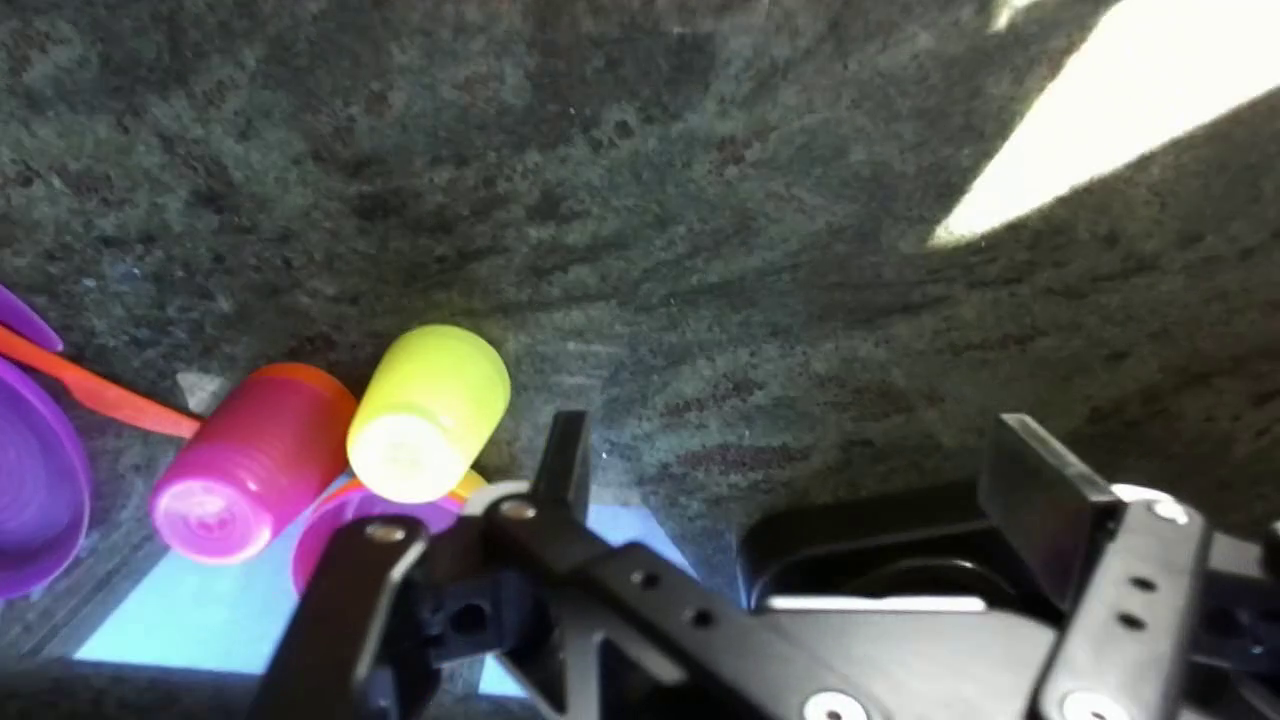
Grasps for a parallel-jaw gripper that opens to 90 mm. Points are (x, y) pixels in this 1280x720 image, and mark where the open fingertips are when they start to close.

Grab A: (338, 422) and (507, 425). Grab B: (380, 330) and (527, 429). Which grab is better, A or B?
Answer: A

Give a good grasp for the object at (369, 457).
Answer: [[347, 378], [499, 450]]

